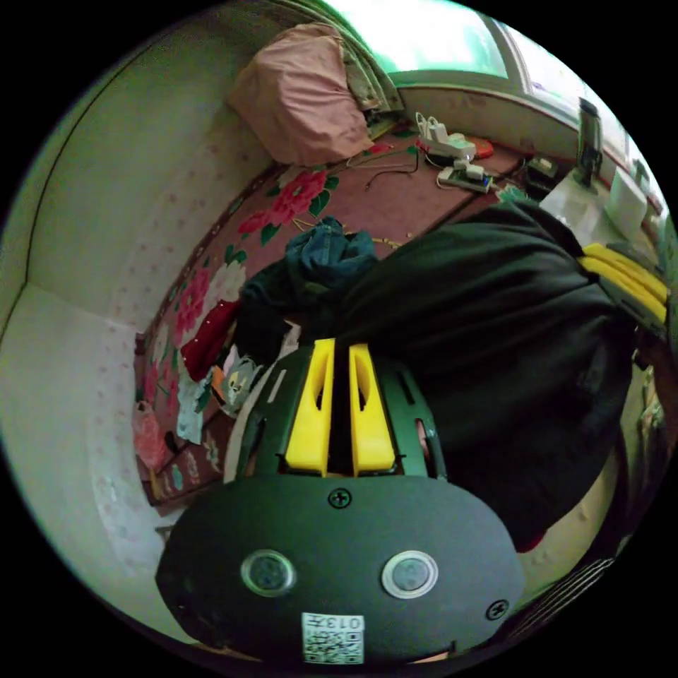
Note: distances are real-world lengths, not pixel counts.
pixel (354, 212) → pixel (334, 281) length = 25.1 cm
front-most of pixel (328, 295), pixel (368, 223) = pixel (328, 295)
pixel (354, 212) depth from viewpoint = 44.3 cm
